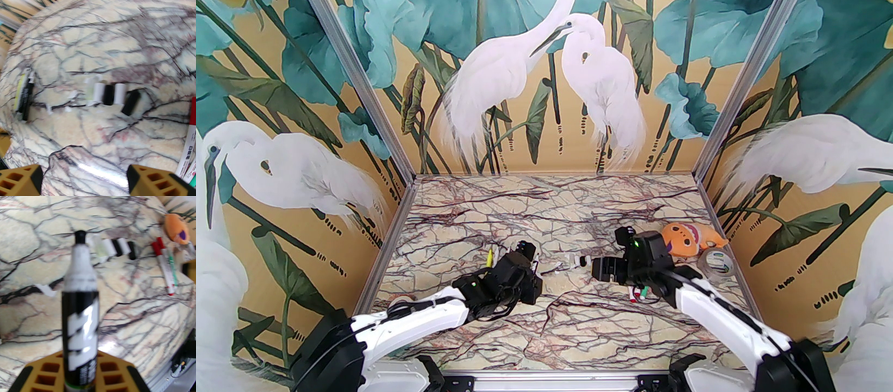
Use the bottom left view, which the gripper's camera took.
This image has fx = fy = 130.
1. Pick the nearer of the spot at (11, 374) and the black-and-white marker at (80, 314).
The black-and-white marker at (80, 314).
2. Camera-wise, the spot at (116, 228) or the spot at (179, 242), which is closer?
The spot at (116, 228).
3. Using depth, how far is the black-and-white marker at (80, 314) from the spot at (27, 315)? In cm, please.
14.4 cm.
4. Say which is nearer to the lens: the spot at (115, 329) or the spot at (14, 358).
The spot at (14, 358).
5. Depth to the spot at (27, 315), please. In cm, please.
15.1 cm.
6. Is the gap between the camera and the spot at (154, 343) smaller than 14 cm? Answer yes or no.
No.
